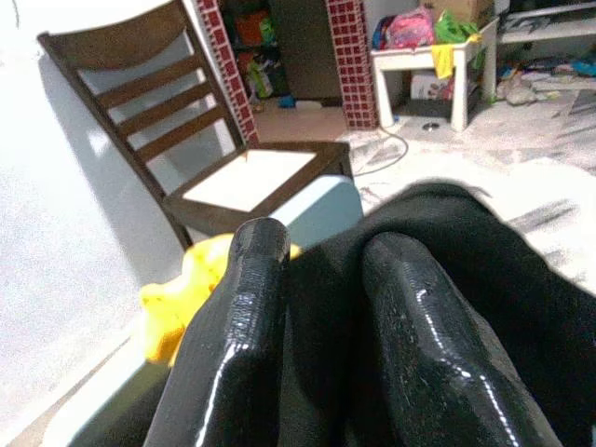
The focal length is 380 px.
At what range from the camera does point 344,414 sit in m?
0.098

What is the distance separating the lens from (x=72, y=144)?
897mm

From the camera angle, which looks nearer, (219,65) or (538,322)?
(538,322)

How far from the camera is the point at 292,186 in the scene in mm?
849

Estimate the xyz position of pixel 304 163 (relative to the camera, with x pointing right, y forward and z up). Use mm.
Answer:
(8, 938, 145)

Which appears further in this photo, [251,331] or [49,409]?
[49,409]

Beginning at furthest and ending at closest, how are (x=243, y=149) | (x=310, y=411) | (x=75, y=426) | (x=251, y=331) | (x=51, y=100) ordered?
(x=243, y=149) > (x=51, y=100) > (x=75, y=426) > (x=310, y=411) > (x=251, y=331)

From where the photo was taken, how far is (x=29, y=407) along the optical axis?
905 mm

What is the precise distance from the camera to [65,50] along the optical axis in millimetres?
846

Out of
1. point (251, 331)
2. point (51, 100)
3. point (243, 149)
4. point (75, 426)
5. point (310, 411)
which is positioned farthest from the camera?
point (243, 149)

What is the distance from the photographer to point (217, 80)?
116.5 cm

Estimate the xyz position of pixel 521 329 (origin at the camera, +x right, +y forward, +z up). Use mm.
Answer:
(59, 100, -29)

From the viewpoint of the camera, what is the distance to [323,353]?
94mm

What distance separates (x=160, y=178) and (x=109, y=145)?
0.165 metres

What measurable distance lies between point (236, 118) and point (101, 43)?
44.0 cm

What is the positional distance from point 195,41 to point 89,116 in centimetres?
34.9

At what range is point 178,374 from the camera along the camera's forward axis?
0.059 meters

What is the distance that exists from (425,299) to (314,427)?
5.3 cm

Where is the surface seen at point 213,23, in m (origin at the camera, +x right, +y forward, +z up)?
(-0.262, 1.132, 0.599)

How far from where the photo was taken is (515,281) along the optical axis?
0.099 meters

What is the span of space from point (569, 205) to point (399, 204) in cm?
133.3

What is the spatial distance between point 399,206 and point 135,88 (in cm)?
101.5

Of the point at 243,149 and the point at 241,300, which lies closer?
the point at 241,300
